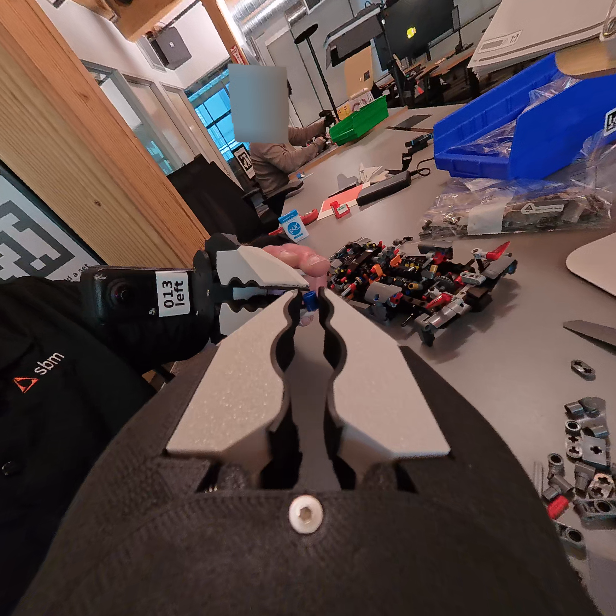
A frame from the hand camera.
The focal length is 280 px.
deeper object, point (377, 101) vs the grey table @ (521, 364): point (377, 101)
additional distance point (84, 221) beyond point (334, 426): 0.53 m
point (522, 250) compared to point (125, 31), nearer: point (522, 250)
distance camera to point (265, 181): 1.92 m
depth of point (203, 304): 0.25 m
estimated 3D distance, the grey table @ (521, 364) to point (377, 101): 1.80 m
